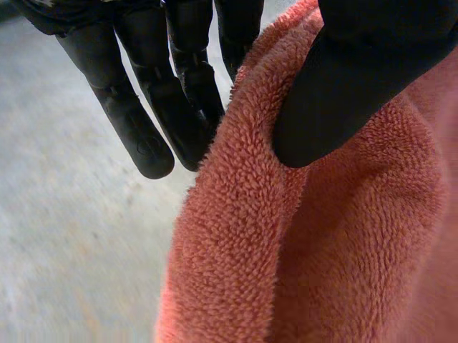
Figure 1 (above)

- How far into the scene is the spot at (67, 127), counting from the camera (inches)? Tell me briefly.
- It's 30.1 in away.
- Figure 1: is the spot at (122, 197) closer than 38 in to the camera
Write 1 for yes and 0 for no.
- 1
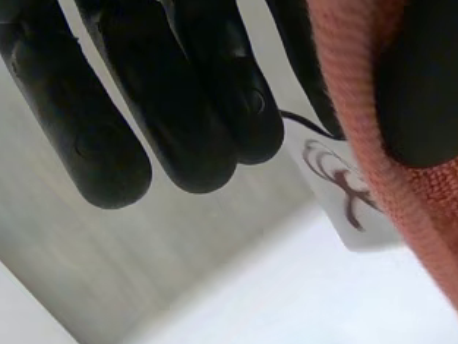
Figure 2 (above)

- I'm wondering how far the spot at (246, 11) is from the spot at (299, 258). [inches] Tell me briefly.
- Roughly 10.9 in.
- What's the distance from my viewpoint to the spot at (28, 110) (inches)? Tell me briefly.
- Close to 24.4 in.
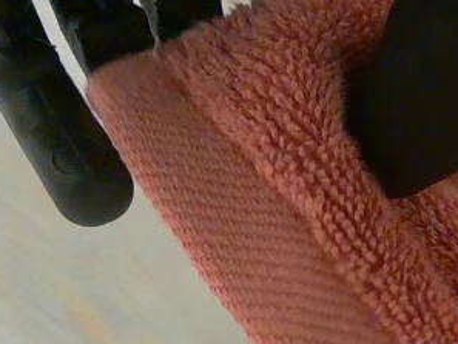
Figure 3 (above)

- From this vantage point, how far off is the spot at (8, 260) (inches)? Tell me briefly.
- Roughly 24.2 in from the viewpoint.
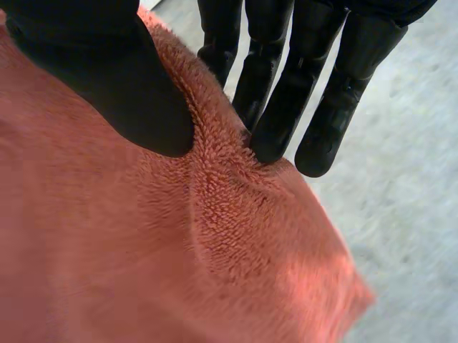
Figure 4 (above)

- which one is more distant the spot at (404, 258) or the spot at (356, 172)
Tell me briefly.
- That's the spot at (356, 172).
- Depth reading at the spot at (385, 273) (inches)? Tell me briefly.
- About 20.4 in from the camera.
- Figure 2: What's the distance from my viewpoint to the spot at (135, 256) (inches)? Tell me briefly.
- Depth: 25.7 in.
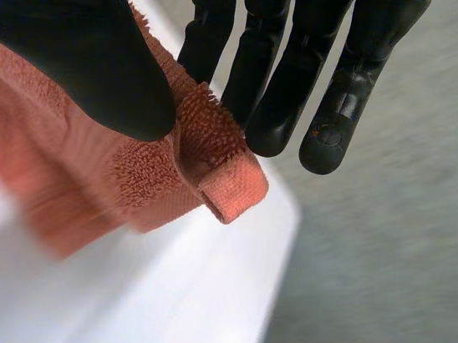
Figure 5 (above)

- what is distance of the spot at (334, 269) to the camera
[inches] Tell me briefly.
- 31.0 in.
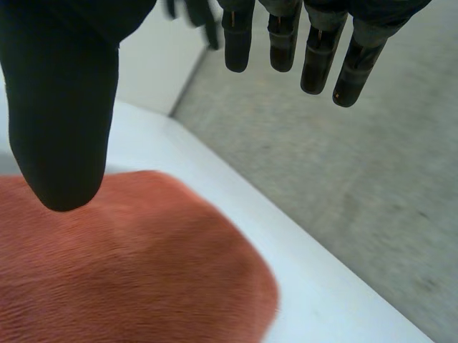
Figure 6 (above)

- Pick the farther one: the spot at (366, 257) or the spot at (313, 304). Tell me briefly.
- It's the spot at (366, 257).
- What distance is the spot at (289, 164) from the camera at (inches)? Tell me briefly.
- Maybe 26.4 in.
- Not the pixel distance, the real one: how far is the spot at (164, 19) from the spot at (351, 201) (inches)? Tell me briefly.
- My estimate is 25.1 in.
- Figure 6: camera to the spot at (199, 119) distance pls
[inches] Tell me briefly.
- The depth is 33.6 in.
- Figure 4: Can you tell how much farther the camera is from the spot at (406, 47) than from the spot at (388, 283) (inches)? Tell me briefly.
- Around 8.5 in deeper.
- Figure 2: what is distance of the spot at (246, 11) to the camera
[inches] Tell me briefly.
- The depth is 24.5 in.
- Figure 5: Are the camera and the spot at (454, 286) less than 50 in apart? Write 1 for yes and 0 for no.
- 1
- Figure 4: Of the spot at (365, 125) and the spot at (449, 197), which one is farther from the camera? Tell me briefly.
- The spot at (365, 125), by depth.
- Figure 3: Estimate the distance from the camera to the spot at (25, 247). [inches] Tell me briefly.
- I'd say 24.3 in.
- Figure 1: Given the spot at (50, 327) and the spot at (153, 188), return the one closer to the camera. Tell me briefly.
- Closer: the spot at (50, 327)
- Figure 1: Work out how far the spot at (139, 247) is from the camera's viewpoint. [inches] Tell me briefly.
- Close to 23.3 in.
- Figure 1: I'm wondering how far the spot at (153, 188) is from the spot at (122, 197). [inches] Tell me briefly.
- Close to 2.9 in.
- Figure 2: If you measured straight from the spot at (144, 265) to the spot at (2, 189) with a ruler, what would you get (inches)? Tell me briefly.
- Roughly 6.8 in in a straight line.
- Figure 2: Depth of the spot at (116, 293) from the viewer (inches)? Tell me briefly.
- Somewhere near 25.9 in.
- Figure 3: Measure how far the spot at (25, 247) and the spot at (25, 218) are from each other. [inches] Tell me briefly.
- Somewhere around 1.2 in.
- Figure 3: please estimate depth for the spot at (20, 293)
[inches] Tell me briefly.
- Estimated at 23.6 in.
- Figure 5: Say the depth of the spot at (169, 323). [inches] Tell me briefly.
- The depth is 16.3 in.
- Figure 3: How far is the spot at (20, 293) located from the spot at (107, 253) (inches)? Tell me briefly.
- Roughly 3.7 in in a straight line.
